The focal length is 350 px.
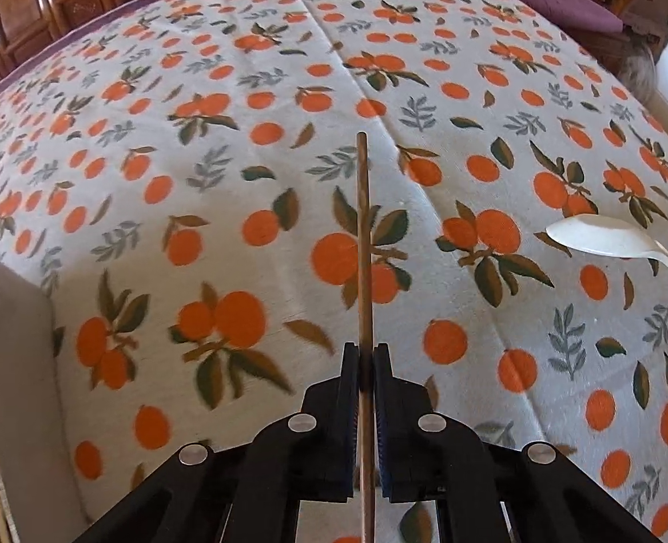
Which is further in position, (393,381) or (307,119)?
(307,119)

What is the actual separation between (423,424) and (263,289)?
0.347 feet

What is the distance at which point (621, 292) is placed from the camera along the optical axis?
0.497 ft

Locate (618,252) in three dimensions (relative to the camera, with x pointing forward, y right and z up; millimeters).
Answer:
(116, 123, 8)

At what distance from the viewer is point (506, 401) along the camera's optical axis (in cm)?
13.5

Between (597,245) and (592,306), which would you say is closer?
(597,245)

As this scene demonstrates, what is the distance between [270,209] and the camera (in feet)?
0.600

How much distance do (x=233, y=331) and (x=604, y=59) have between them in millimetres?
1205

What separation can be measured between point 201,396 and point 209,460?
8.3cm

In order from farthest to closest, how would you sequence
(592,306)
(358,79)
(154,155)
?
1. (358,79)
2. (154,155)
3. (592,306)

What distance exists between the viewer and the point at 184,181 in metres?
0.196

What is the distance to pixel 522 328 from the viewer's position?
14.9 cm

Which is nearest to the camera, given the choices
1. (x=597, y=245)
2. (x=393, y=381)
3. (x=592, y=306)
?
(x=393, y=381)

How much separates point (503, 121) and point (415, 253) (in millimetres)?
130

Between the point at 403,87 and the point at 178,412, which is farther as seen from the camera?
the point at 403,87

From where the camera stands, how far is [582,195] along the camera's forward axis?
180mm

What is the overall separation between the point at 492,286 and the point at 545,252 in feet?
0.135

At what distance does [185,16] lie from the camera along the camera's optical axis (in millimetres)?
318

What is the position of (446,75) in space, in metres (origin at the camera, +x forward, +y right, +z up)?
(0.232, 0.084, 0.152)

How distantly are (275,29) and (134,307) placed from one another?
0.276 metres

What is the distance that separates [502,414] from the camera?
0.133m

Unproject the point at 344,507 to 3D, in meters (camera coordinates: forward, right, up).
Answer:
(0.121, 0.002, -0.097)

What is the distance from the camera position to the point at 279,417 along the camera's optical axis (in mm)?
139
